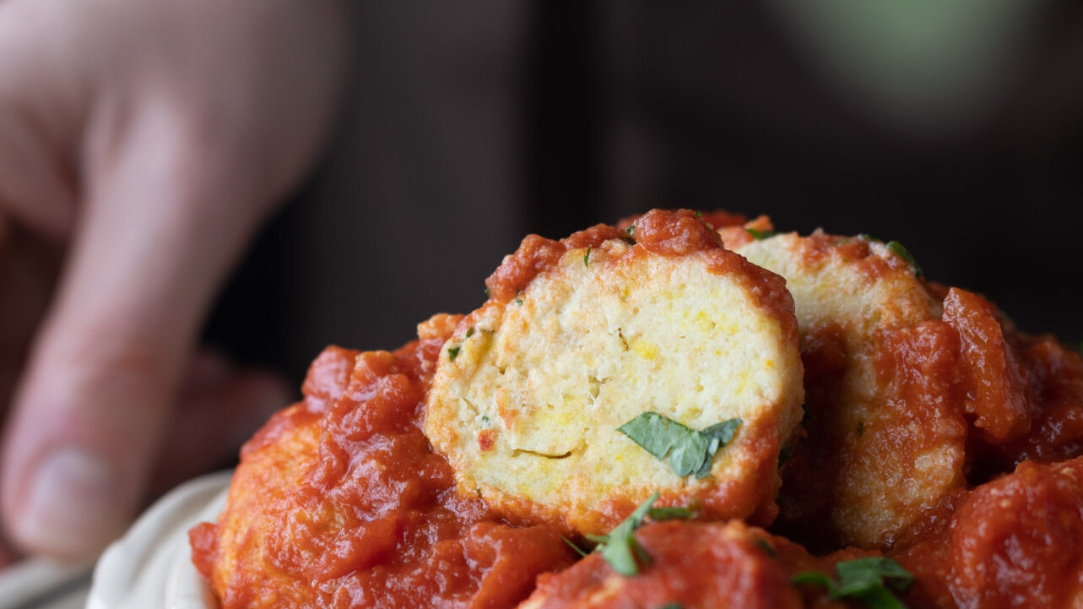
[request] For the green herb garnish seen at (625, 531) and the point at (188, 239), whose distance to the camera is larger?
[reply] point at (188, 239)
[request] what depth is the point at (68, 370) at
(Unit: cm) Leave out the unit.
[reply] 50.7
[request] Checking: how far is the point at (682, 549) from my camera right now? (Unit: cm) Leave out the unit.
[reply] 30.9
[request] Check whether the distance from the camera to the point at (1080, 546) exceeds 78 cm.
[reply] no
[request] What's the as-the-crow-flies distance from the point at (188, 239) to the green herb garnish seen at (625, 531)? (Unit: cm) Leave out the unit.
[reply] 23.7
